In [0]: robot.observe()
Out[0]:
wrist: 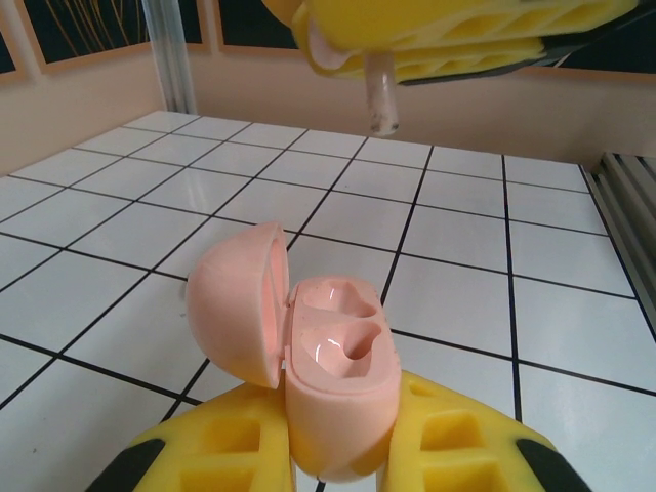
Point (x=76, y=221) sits 42.0 cm from the camera.
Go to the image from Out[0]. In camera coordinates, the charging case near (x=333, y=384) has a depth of 6.4 cm.
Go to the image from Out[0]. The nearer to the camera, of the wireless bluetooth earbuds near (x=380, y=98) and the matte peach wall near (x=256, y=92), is the wireless bluetooth earbuds.
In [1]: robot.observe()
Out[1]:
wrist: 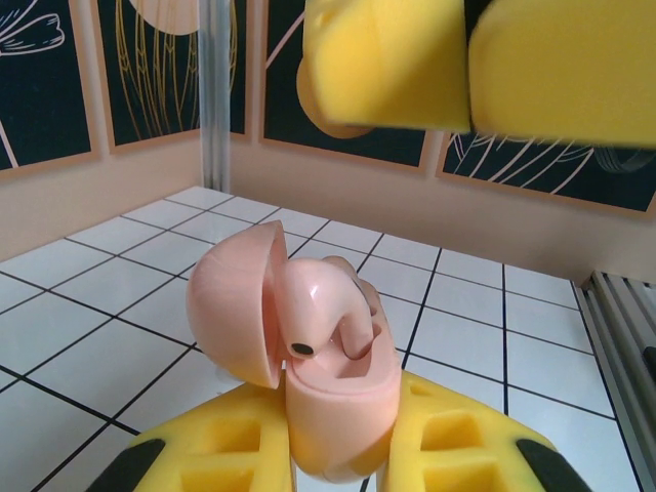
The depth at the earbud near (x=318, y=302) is 6.3 cm.
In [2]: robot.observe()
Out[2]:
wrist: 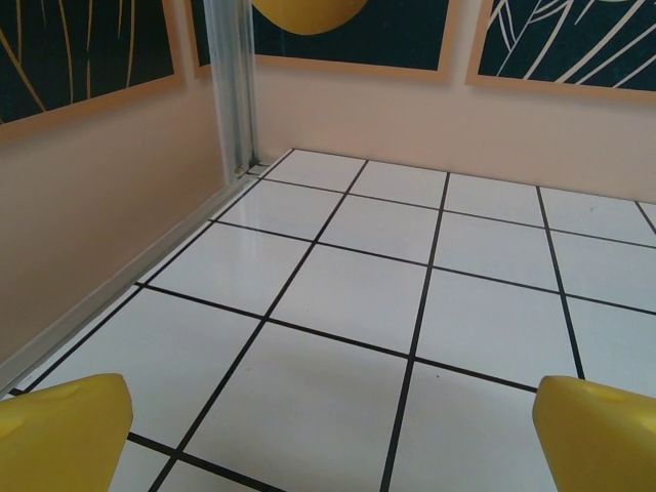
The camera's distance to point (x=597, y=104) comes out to 40.5 cm.
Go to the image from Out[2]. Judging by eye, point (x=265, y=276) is 31.4 cm from the camera.
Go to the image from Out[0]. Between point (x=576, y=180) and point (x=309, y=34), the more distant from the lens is point (x=576, y=180).
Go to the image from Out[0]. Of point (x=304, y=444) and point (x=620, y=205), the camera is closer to point (x=304, y=444).
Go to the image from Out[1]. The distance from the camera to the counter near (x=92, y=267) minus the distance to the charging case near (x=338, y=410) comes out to 45.3 cm.
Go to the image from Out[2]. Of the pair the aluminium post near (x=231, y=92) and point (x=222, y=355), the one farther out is the aluminium post near (x=231, y=92).
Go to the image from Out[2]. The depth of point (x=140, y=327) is 26.6 cm.
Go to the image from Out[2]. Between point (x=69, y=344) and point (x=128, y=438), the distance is 8.6 cm.
